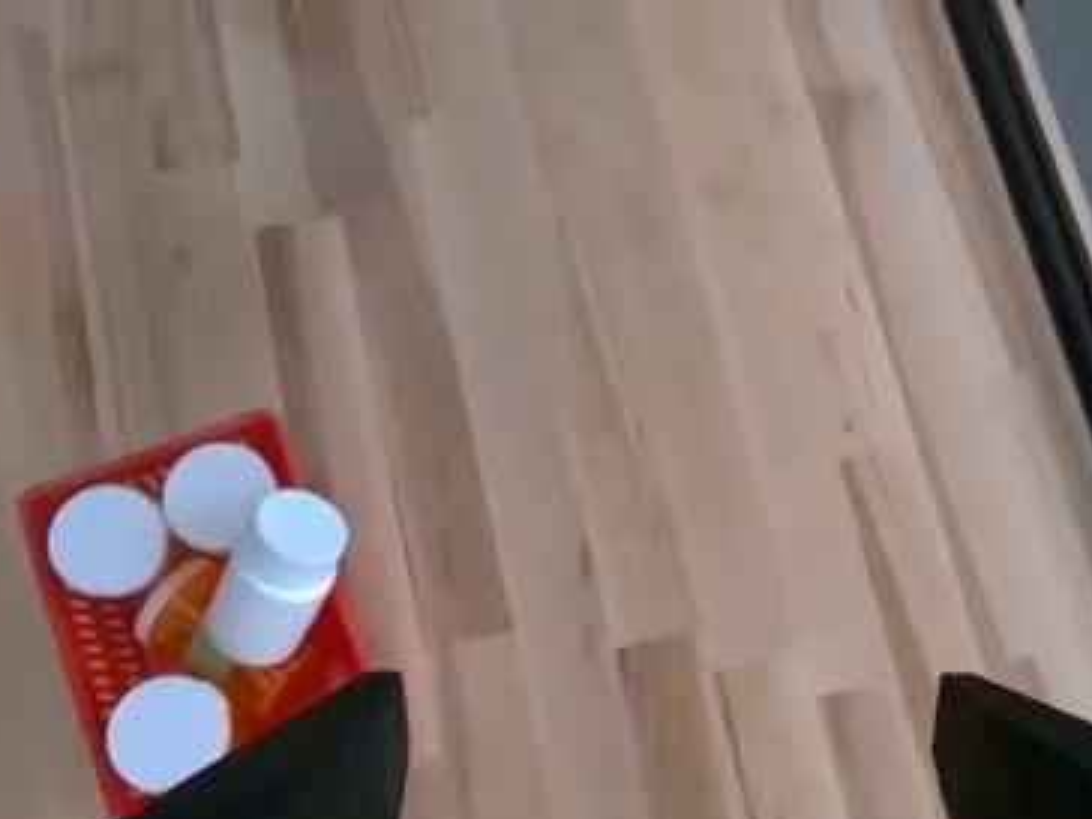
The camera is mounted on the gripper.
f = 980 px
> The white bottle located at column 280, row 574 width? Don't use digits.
Thirty-seven millimetres.
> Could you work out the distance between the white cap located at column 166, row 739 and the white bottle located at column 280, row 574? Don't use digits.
Seventy-eight millimetres.
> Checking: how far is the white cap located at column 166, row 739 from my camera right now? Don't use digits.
Three hundred seventy-three millimetres.
